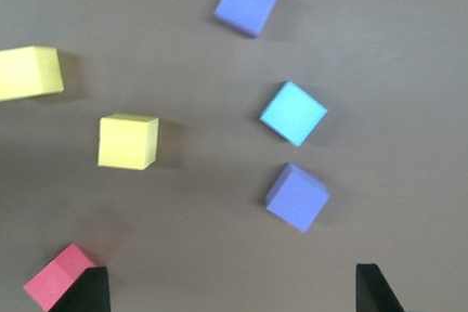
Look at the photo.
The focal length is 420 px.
Suppose the picture is drawn on a screen starting at its bottom row. Which shows up first, the small matte yellow foam cube at (126, 134) or the purple block at (297, 196)?
(A) the small matte yellow foam cube (B) the purple block
B
Seen from the camera, does reaching the small matte yellow foam cube at (126, 134) from its left put the hand between the purple cube at (247, 3) and the small matte yellow foam cube at (126, 134)?
(A) yes (B) no
B
If the purple block at (297, 196) switched sides relative to the gripper, would it end up on the camera's right?
(A) yes (B) no
B
Which direction should the small matte yellow foam cube at (126, 134) be nudged, left or right, to bring it sideways toward the purple block at (297, 196) in the picture?
(A) left (B) right
B
